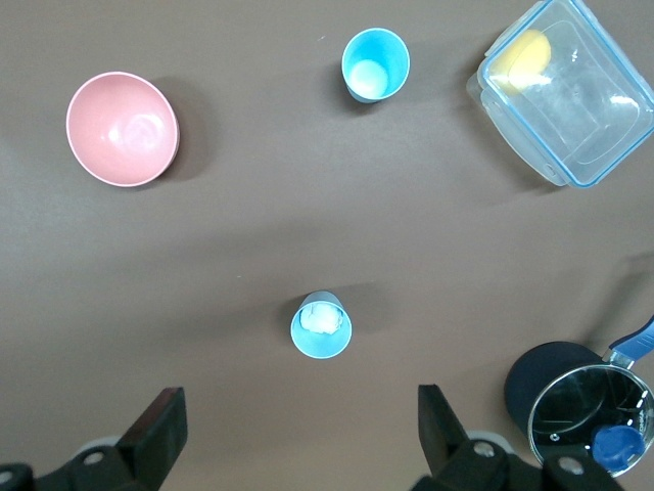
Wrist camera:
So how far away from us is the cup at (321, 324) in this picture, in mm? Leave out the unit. 550
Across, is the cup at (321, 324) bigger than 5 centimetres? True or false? True
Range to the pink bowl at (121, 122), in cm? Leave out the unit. 51.9
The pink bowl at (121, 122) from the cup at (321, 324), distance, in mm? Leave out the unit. 381
